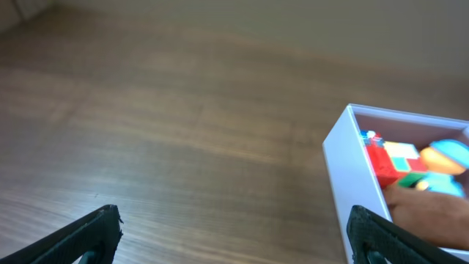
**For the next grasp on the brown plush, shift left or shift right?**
right

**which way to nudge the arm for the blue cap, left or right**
right

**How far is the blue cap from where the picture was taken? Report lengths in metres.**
0.327

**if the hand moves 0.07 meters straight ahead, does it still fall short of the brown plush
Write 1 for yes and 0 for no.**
1

